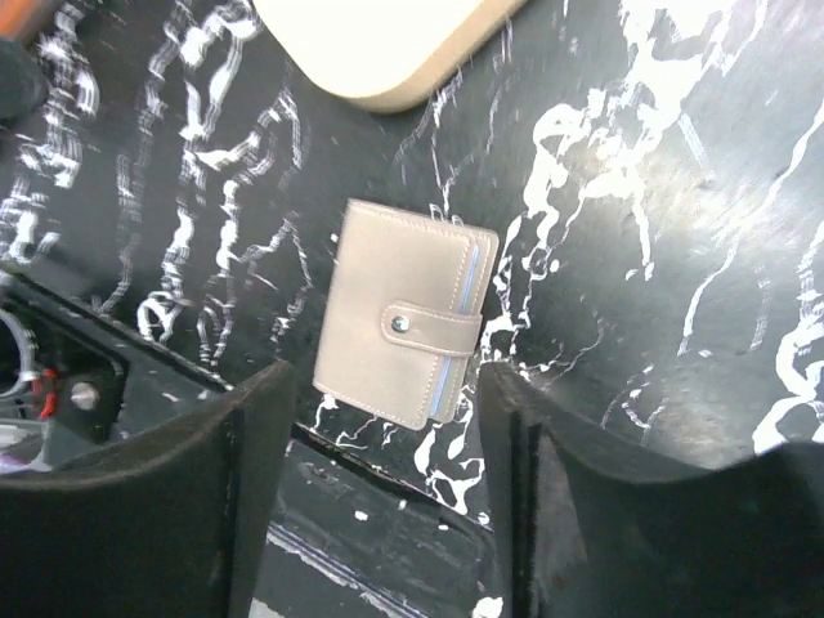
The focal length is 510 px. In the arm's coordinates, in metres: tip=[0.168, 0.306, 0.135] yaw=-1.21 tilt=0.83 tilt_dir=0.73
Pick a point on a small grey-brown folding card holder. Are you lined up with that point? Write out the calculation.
Small grey-brown folding card holder: pixel (410, 280)
Spot straight below the gripper: (469, 324)
Offset right in the picture: about -0.029 m
Offset up in the picture: about 0.022 m
Picture right, in the arm's axes = (cos(yaw), sin(yaw)) = (cos(-1.21), sin(-1.21)) = (0.353, -0.936)
Picture up, in the arm's axes = (-sin(yaw), cos(yaw)) = (0.936, 0.353)
Move = offset right * picture right + offset up * picture up = -0.029 * (0.353, -0.936) + 0.022 * (0.936, 0.353) = (0.010, 0.035) m
Target = tip + move = (0.168, 0.306) + (0.010, 0.035) = (0.178, 0.341) m
Distance to move = sqrt(0.010^2 + 0.035^2) = 0.036 m
Lined up (within 0.02 m)? 0.036 >= 0.02, so no
